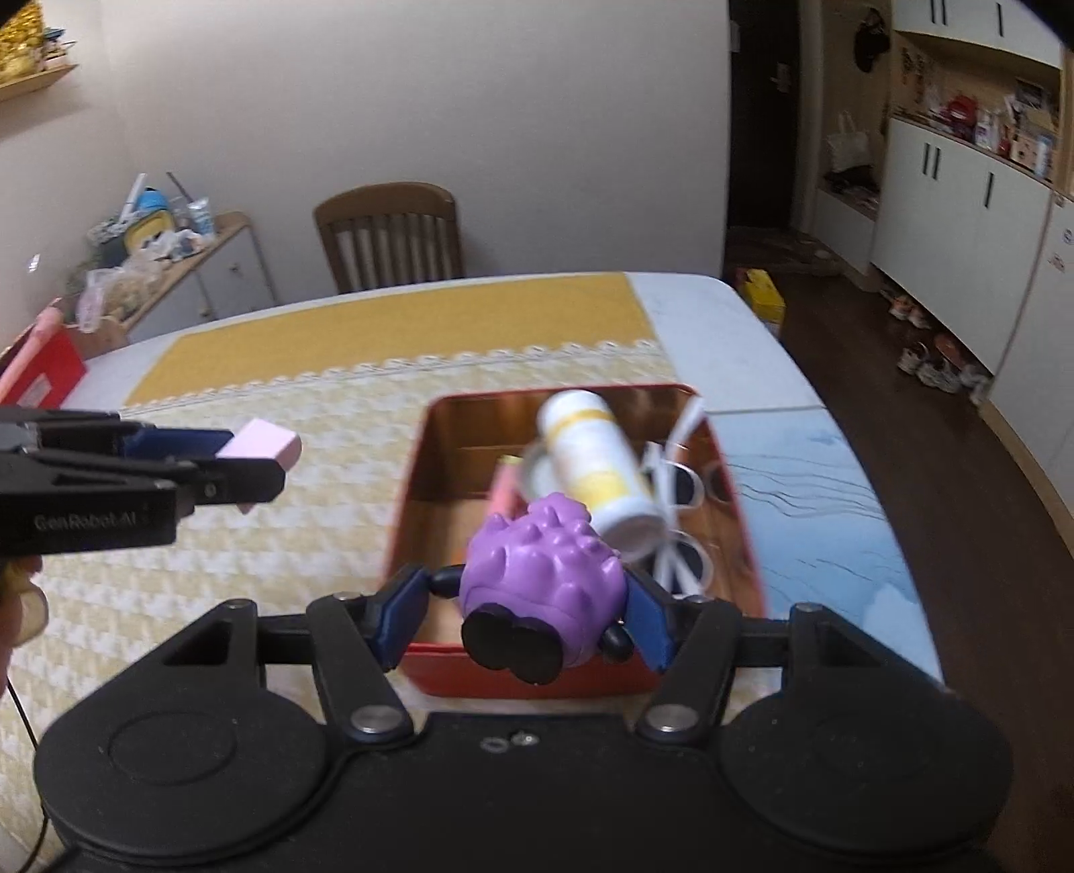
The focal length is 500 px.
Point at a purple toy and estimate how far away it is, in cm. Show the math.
Location: (542, 592)
Edges: (463, 627), (612, 551)
Size in pixels = √((612 − 463)² + (627 − 551)²) = 167 px
Real size ≈ 4.4 cm
Depth = focal length × real size ÷ size in pixels = 500 × 4.4 ÷ 167 = 13.2 cm
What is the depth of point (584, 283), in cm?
57.5
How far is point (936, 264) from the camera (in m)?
1.461
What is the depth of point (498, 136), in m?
1.028
